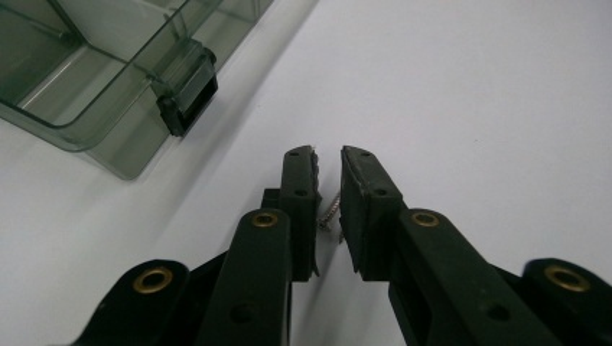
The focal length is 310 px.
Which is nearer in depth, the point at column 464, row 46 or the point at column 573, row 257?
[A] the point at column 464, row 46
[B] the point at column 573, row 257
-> B
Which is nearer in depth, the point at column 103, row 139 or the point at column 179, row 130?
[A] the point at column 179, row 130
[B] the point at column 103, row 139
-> B
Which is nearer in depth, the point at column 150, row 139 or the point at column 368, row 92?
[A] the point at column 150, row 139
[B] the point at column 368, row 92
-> A
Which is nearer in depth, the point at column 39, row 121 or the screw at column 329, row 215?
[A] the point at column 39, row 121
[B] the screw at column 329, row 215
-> A
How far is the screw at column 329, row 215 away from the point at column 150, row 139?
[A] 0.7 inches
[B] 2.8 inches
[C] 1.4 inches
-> B
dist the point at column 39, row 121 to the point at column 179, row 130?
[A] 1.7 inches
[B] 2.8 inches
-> A
